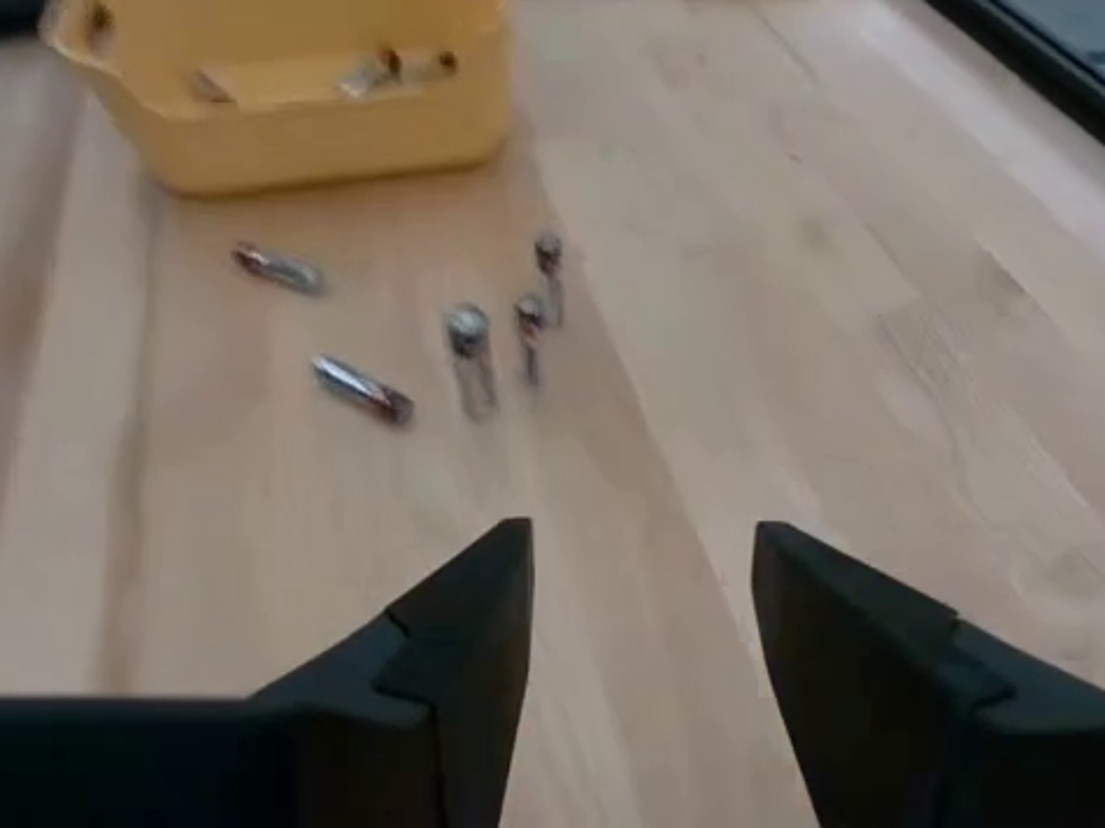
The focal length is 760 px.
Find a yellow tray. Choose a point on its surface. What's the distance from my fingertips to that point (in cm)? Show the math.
Where the fingertips would meet: at (652, 542), depth ≈ 10.9 cm
Yellow tray: at (217, 68), depth ≈ 42.0 cm
Ahead = object depth - fingertip depth = 42.0 - 10.9 = 31.1 cm
Right of the fingertips ≈ -21.4 cm
Down from the fingertips ≈ -21.3 cm
Total distance = sqrt(ahead^2 + right^2 + down^2) = sqrt(31.1^2 + (-21.4)^2 + (-21.3)^2) = 43.3 cm
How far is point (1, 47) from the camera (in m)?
0.470
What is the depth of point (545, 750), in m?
0.216
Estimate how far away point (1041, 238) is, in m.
0.354
